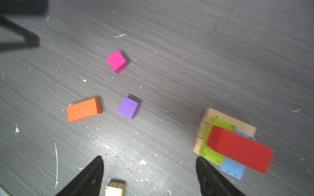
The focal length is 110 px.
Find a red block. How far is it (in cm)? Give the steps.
Pixel: (241, 149)
Opposite edges: (235, 160), (245, 137)
Size in pixels = √((245 - 235)² + (160 - 137)²) = 25 px
Actual size ≈ 2.8 cm
Depth = focal length × actual size / size in pixels = 110 × 2.8 / 25 = 12.3 cm
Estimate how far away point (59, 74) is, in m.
0.241
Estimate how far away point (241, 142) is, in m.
0.129
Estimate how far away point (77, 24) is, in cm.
24.8
